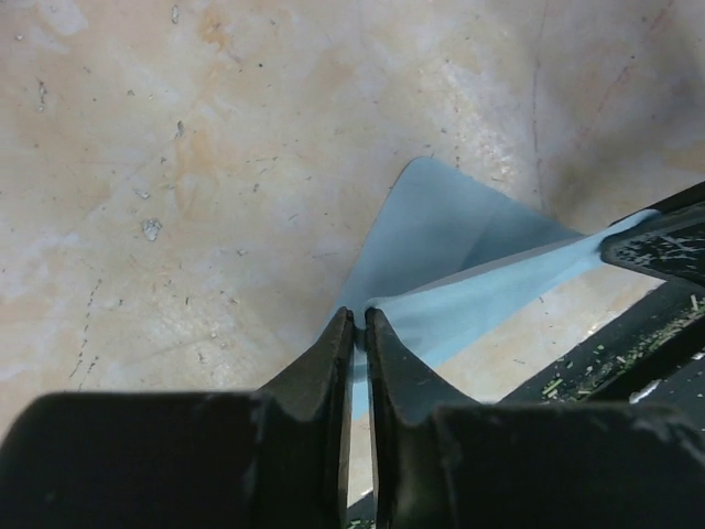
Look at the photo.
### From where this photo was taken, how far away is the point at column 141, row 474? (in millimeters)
30 millimeters

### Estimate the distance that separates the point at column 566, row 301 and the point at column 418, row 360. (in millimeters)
133 millimeters

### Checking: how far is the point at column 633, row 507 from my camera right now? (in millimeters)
29 millimeters

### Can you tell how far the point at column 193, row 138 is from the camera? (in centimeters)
17.5 centimeters

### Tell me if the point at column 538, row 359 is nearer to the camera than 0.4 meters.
yes

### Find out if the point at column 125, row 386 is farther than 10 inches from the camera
no

